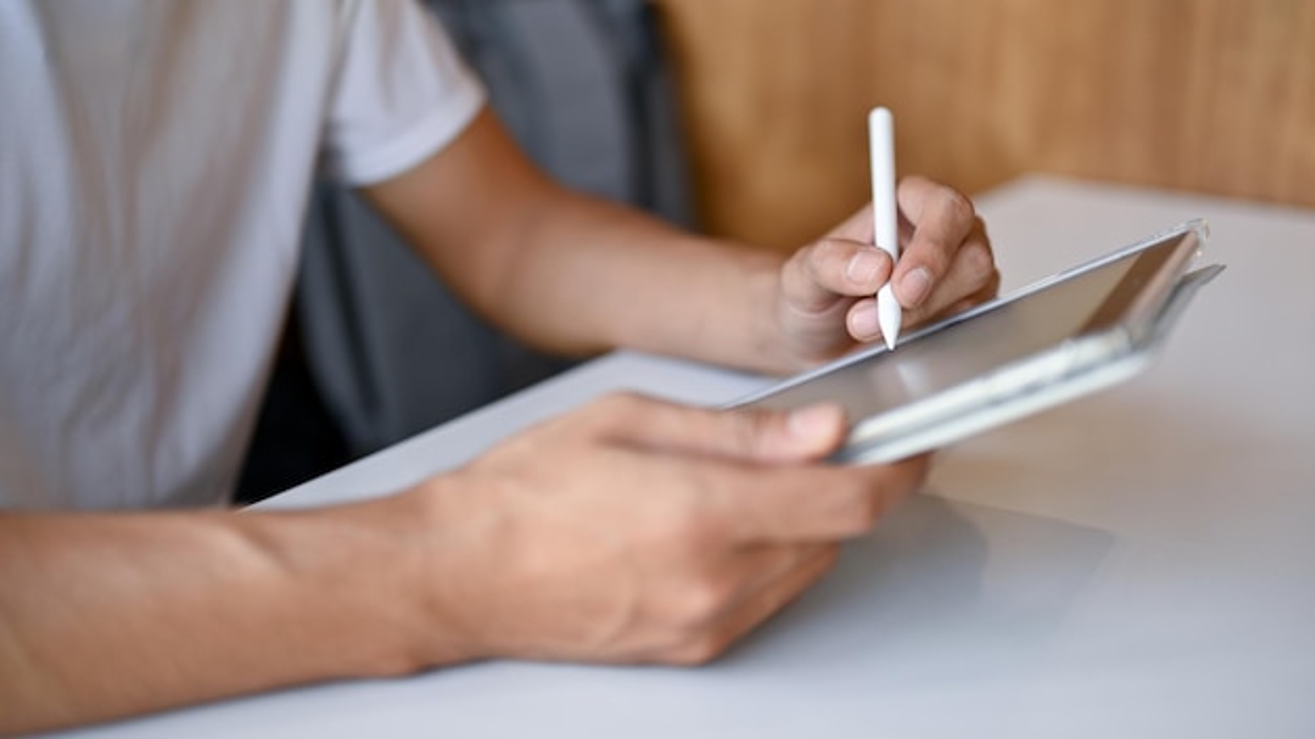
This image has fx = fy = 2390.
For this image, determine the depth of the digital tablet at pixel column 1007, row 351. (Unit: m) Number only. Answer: 1.036
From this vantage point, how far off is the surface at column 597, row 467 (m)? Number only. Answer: 1.057
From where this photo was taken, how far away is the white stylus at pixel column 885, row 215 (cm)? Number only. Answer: 125.9
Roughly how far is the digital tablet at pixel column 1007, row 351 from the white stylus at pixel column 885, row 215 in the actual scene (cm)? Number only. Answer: 23.7
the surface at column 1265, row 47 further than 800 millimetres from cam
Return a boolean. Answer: True
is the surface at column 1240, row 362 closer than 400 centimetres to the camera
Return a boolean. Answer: True
